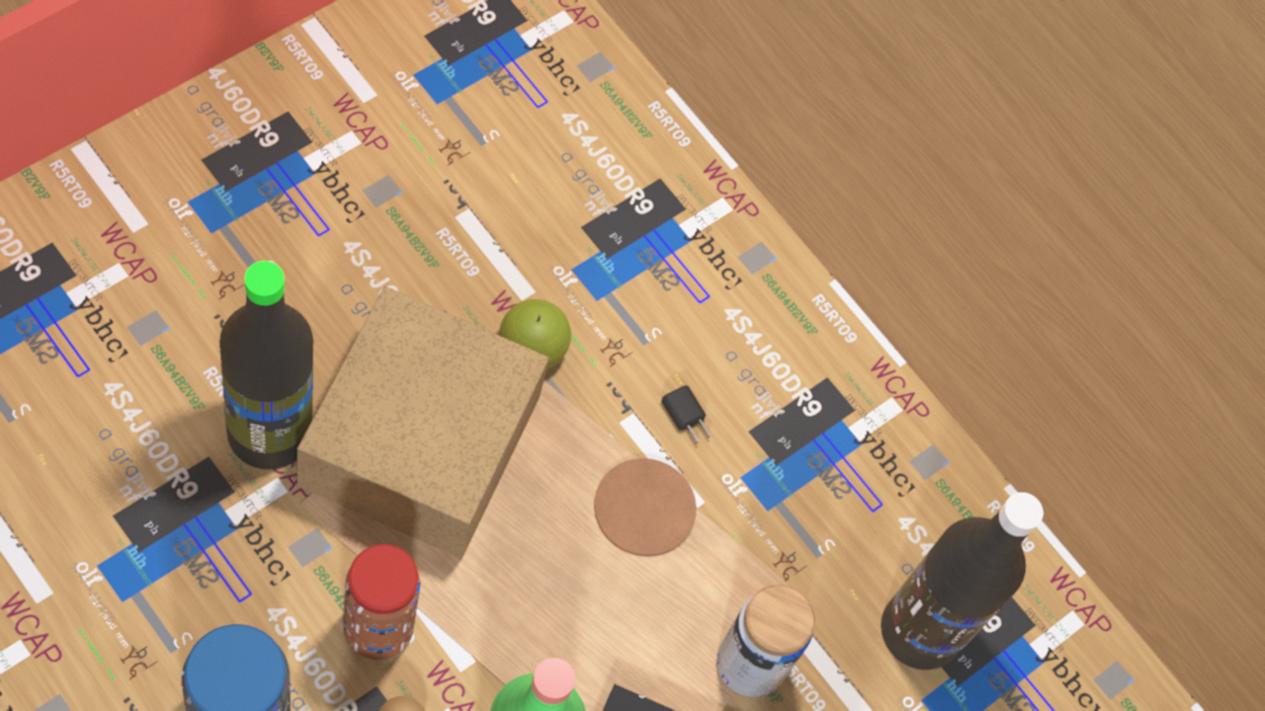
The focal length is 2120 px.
[request] Could you tell me whether the jar at pixel x=766, y=640 would fit into a gap 0.1 m wide? Return a boolean.
[reply] True
